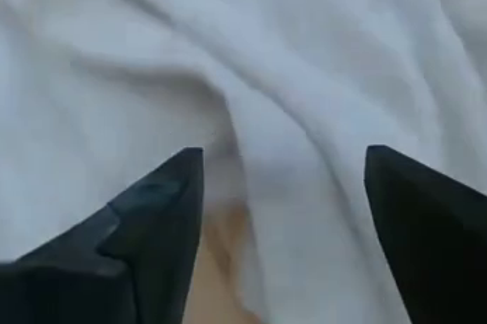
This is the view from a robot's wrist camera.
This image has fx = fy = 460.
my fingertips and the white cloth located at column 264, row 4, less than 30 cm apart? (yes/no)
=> Yes
